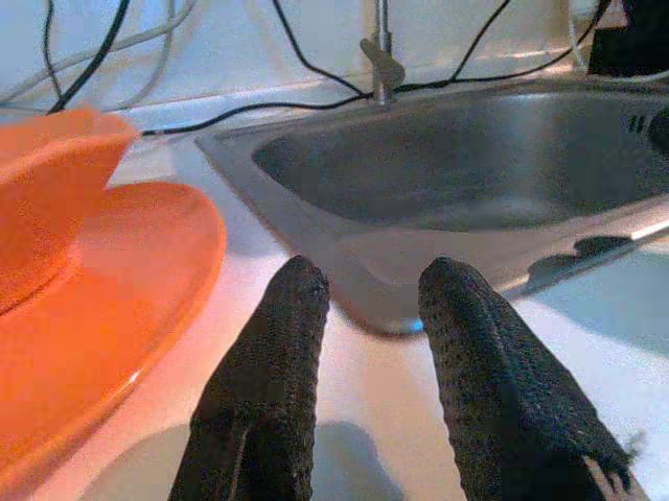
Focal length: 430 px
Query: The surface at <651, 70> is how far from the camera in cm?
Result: 54.7
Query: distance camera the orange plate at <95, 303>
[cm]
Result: 17.6
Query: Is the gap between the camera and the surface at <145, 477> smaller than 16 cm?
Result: Yep
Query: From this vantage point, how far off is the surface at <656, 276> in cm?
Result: 17.1
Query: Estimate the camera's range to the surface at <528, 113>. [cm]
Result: 58.5
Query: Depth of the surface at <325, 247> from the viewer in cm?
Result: 20.8
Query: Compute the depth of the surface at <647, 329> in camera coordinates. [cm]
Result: 14.7
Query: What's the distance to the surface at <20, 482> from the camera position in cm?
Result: 11.2
